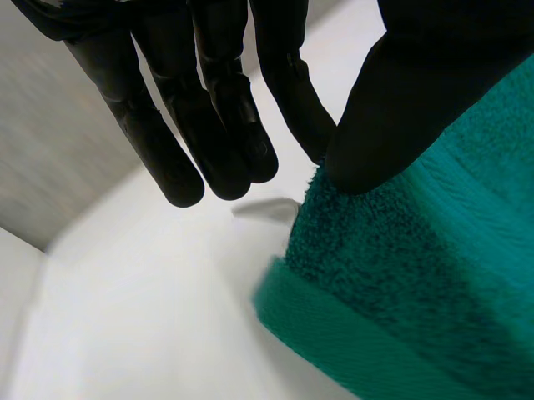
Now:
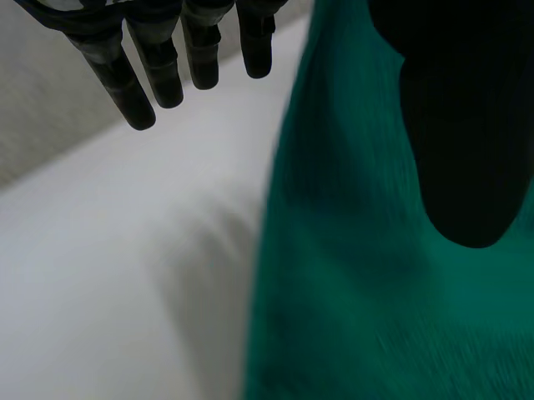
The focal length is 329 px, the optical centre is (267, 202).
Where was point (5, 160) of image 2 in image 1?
[132, 150]
